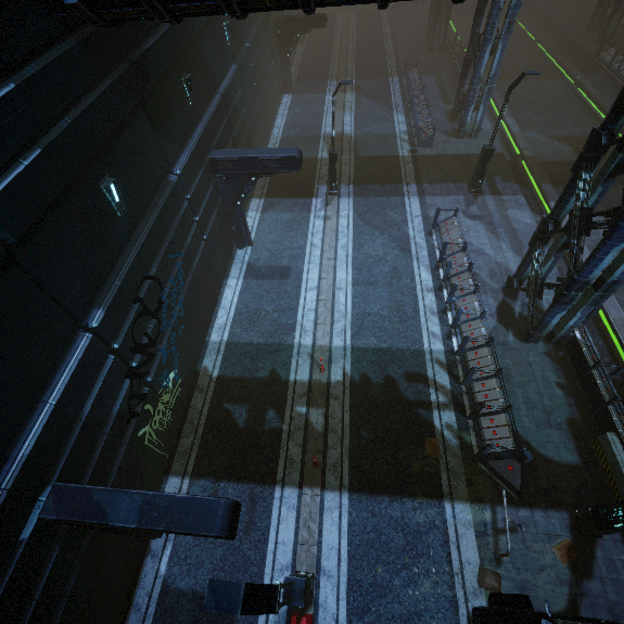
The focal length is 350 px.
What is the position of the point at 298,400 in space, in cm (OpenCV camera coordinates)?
(-48, 316, 1250)

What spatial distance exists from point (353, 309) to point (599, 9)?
3743cm

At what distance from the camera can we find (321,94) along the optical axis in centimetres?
2725

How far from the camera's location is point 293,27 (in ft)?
79.1

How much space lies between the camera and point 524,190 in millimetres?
19987

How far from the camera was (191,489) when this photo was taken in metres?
11.0

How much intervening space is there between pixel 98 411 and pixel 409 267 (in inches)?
513

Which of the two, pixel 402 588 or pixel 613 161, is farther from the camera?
pixel 613 161

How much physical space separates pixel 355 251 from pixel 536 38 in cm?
3414

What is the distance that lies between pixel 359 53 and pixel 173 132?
29.2 metres

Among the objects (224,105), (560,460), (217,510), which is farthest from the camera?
(224,105)

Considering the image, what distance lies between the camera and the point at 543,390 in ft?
40.0

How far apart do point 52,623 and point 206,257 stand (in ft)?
34.9

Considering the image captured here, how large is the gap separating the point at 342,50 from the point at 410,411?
3521cm

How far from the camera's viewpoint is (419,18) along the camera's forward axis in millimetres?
36598

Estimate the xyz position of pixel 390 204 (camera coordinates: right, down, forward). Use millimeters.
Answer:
(4196, -5810, 18626)

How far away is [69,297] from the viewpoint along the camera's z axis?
715 centimetres

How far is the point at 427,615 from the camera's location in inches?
354

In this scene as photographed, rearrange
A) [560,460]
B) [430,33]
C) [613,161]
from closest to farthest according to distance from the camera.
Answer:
[613,161]
[560,460]
[430,33]

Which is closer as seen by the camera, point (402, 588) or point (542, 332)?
point (402, 588)

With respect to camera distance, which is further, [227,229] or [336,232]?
[336,232]

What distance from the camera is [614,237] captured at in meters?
9.00

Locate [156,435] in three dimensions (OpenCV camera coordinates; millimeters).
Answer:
(-4805, 3809, 10761)
